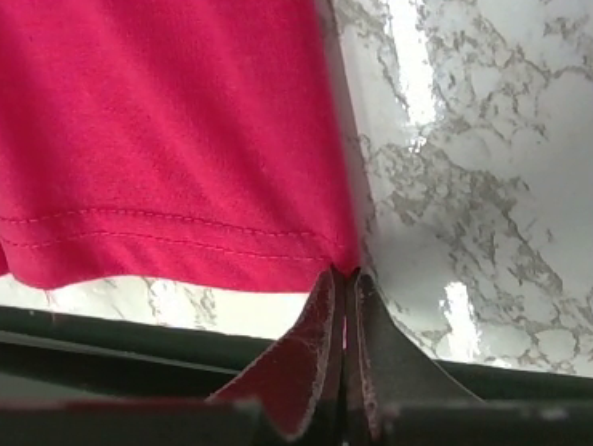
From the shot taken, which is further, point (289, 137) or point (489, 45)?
point (289, 137)

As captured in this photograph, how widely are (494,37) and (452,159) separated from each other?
26 millimetres

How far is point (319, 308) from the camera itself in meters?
0.12

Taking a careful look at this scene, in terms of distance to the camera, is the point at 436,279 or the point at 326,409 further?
the point at 436,279

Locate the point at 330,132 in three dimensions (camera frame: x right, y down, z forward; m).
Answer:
(0.007, -0.019, 0.130)

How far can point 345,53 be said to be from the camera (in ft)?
0.40

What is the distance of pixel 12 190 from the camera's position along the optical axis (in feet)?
0.57

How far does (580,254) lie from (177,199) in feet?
0.31

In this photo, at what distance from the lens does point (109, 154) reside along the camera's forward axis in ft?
0.53

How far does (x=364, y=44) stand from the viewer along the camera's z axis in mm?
119

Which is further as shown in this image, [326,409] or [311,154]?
[311,154]

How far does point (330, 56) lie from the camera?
12.4 cm

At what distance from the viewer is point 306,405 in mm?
75

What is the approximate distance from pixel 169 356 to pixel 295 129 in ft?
0.40

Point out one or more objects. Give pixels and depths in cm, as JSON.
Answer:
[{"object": "red t-shirt", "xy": [103, 53], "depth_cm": 14.6}]

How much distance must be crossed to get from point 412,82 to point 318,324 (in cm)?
4.9

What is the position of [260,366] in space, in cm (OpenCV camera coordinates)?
(-0.5, 2.0, 9.1)

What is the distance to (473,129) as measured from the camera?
117 millimetres
